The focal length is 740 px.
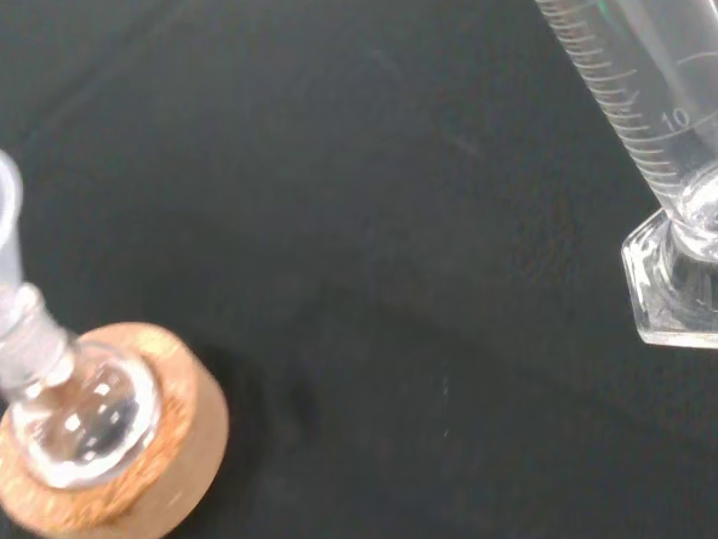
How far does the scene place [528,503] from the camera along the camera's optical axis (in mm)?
242

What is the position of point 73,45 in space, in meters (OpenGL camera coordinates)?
(-0.189, 0.148, -0.492)

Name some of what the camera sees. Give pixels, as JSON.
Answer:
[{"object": "cork ring", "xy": [117, 470]}]

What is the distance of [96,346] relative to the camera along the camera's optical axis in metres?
0.27

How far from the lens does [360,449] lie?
0.27 meters

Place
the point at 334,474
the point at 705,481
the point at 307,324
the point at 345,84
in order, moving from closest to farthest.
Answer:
the point at 705,481 → the point at 334,474 → the point at 307,324 → the point at 345,84

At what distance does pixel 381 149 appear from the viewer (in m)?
0.36

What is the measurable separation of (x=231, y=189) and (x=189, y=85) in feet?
0.32

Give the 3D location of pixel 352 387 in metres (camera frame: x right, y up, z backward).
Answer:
(-0.003, -0.045, -0.284)

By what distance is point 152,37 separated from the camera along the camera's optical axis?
0.47m

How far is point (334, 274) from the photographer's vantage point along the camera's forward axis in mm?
319

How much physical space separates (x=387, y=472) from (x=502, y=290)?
0.09 meters

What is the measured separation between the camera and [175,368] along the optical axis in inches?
10.76

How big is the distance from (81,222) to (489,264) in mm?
213

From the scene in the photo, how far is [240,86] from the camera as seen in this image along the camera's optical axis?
41.8 centimetres

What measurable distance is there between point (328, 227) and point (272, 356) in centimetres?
6.8

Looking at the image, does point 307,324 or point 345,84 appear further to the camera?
point 345,84

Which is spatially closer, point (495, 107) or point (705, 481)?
point (705, 481)
